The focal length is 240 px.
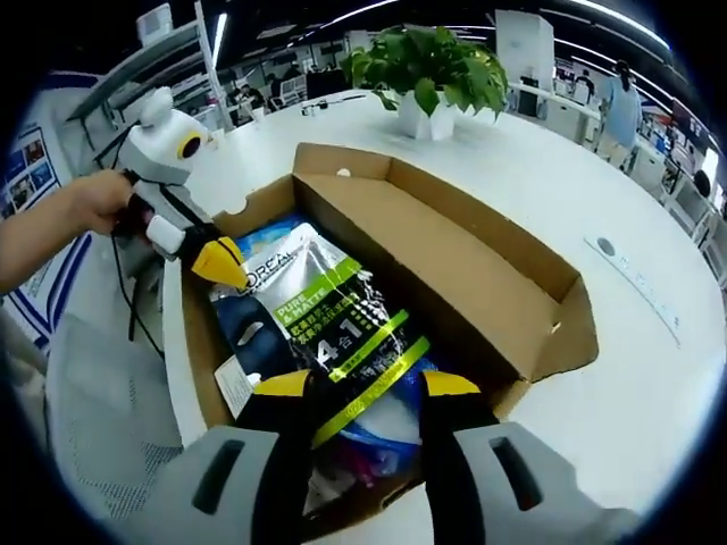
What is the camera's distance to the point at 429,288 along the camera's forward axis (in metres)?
0.133

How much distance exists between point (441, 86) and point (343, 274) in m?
0.429

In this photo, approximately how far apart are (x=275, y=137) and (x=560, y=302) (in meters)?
0.887

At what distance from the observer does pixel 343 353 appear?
0.464ft

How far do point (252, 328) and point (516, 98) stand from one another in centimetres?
485.6

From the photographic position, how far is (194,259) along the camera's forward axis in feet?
0.501

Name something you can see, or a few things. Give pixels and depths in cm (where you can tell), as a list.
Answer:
- open cardboard shoe box (477, 273)
- smooth white round table (534, 193): 32.3 cm
- leafy potted plant (432, 80): 34.5 cm

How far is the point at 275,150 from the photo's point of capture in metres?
0.605

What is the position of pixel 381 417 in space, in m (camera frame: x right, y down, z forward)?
(0.009, 0.084, 0.117)

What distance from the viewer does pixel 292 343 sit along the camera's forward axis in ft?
0.488

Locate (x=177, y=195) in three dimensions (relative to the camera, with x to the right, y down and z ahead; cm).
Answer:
(-17.3, -6.7, 16.4)

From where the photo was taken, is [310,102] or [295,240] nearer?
[295,240]

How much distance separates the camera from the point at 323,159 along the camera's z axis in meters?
0.272

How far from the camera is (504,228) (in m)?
0.221

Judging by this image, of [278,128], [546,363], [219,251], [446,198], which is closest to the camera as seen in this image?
[546,363]

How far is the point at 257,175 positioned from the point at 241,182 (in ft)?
0.141

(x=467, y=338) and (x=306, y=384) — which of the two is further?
(x=467, y=338)

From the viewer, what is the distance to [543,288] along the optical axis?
19.3cm
